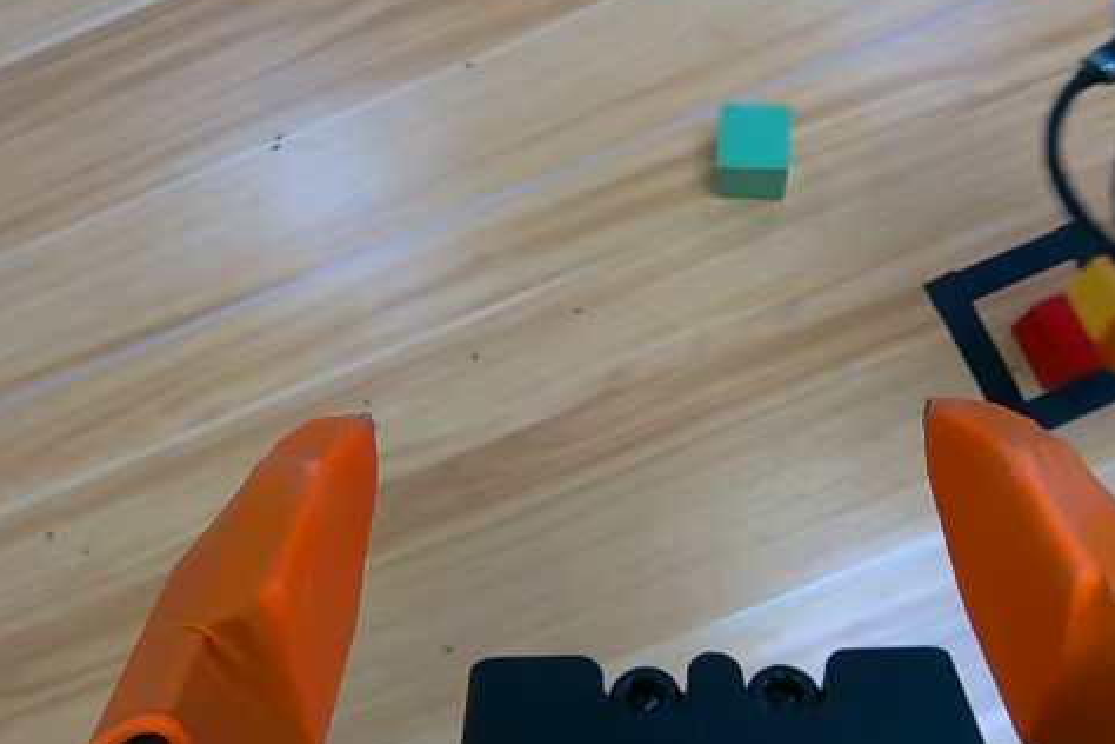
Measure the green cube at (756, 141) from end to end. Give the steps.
Actual size ~ 5.3 cm
Edges: (756, 104), (756, 198)
Size in pixels = 198 - 104 = 94 px
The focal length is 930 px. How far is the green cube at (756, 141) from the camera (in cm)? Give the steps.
Depth = focal length * actual size / size in pixels = 930 * 5.3 / 94 = 52.4 cm
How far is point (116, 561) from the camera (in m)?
0.548
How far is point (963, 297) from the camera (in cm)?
52.4
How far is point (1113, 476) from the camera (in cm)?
49.0
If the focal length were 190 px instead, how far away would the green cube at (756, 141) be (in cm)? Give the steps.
Depth = focal length * actual size / size in pixels = 190 * 5.3 / 94 = 10.7 cm
